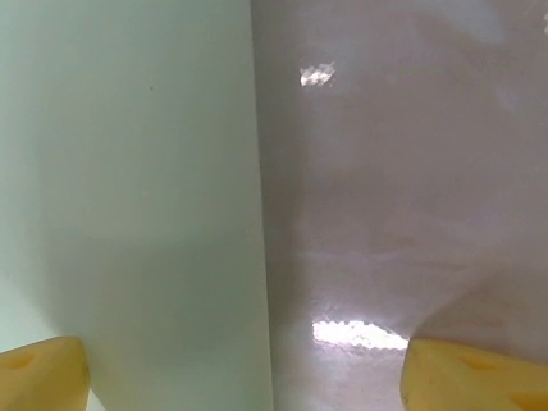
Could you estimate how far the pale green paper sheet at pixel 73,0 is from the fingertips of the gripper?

Around 0.074 m.

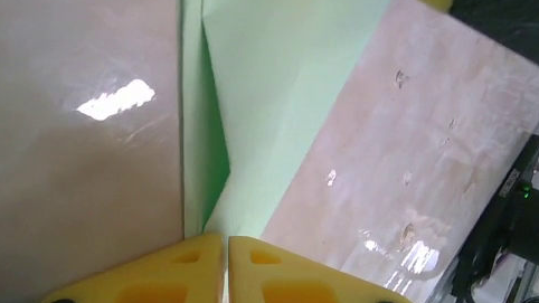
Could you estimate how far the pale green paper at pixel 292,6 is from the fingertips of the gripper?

Around 0.055 m.

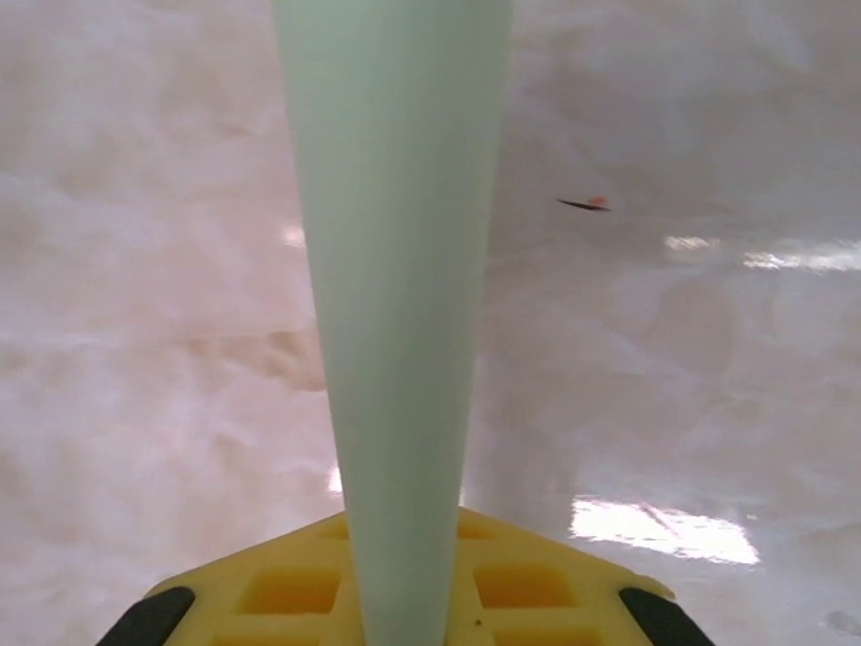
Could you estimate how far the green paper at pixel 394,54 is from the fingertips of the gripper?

Around 0.075 m.

